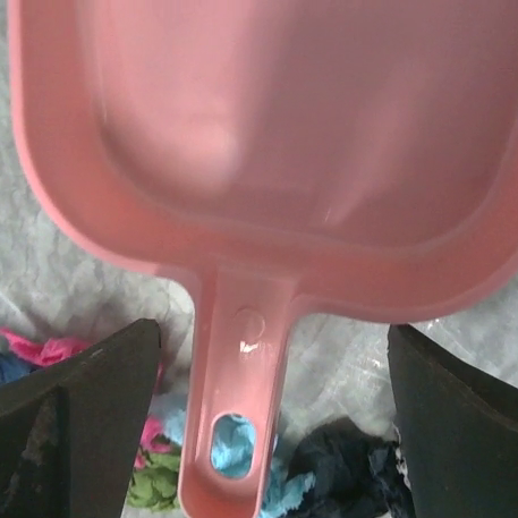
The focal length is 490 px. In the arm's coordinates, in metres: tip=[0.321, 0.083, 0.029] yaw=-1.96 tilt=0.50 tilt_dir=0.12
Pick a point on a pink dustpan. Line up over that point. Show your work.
Pink dustpan: pixel (303, 153)
Spot straight below the gripper: (271, 331)
Error right in the picture ≈ 0.004 m
Error up in the picture ≈ 0.050 m
Picture right, in the arm's axes = (cos(yaw), sin(yaw)) = (cos(-1.96), sin(-1.96)) = (-0.379, -0.925)
Picture up, in the arm's axes = (-sin(yaw), cos(yaw)) = (0.925, -0.379)
Move = error right · picture right + error up · picture up = 0.004 · (-0.379, -0.925) + 0.050 · (0.925, -0.379) = (0.045, -0.023) m
New position = tip + move = (0.321, 0.083) + (0.045, -0.023) = (0.366, 0.060) m
Length of the move = √(0.045² + (-0.023)²) = 0.051 m
Already lined up (within 0.02 m)? 0.051 ≥ 0.02, so no
